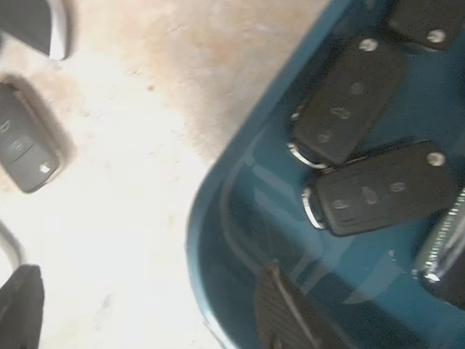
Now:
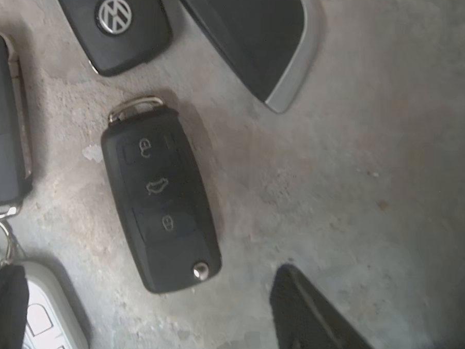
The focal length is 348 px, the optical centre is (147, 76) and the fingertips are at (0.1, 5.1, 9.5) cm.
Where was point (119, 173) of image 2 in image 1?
out of view
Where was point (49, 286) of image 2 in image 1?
out of view
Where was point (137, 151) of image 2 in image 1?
out of view
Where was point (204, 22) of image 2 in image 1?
[7, 29]
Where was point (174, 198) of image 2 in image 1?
[16, 130]
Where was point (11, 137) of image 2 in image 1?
out of view
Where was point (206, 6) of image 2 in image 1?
[0, 20]
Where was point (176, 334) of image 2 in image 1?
[51, 213]
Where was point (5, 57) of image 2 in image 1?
out of view
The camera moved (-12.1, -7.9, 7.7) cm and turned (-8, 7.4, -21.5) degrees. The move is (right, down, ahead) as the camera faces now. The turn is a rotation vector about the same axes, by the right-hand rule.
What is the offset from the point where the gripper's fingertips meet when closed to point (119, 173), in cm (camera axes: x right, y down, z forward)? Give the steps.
Match in image 1: out of view, so can't triangulate
Depth by eye ≈ 13.4 cm
Right of the camera ≈ -1.1 cm
Down from the camera ≈ 3.5 cm
From the fingertips = (right, down, depth) − fingertips = (-1.1, 3.5, 13.4) − (0.1, 5.1, 9.5) = (-1.2, -1.6, 3.9) cm
Between the fingers? no
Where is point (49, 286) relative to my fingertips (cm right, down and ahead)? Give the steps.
Match in image 1: out of view, so can't triangulate
Depth by eye ≈ 14.9 cm
Right of the camera ≈ -4.2 cm
Down from the camera ≈ 8.4 cm
From the fingertips = (right, down, depth) − fingertips = (-4.2, 8.4, 14.9) − (0.1, 5.1, 9.5) = (-4.3, 3.3, 5.4) cm
Between the fingers? no
